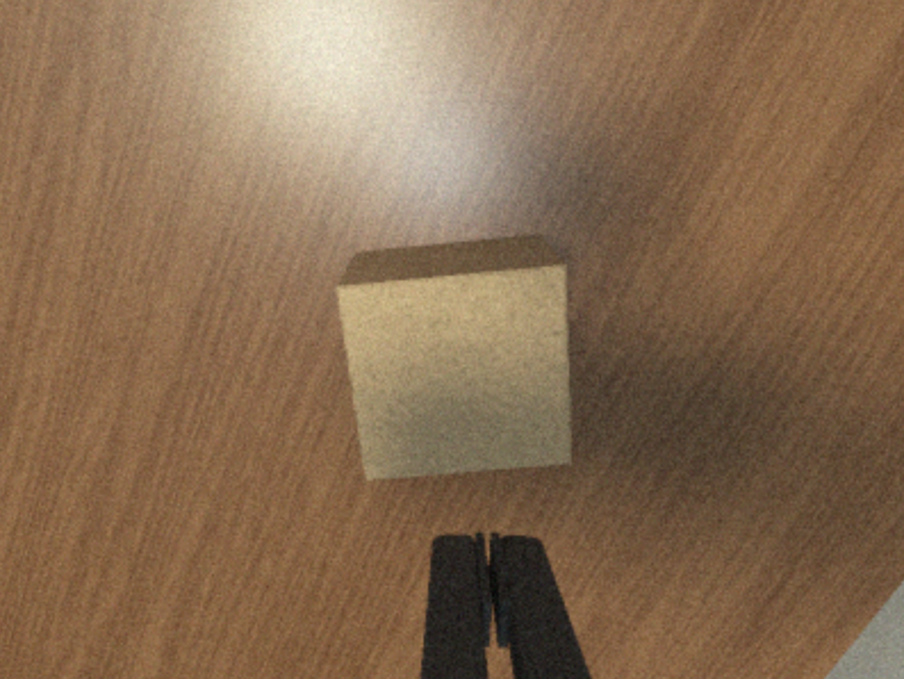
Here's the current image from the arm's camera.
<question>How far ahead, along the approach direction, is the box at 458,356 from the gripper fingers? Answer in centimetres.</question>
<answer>7.7 cm in the pointing direction.</answer>
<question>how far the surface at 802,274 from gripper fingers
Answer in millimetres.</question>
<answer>Approximately 171 mm.</answer>
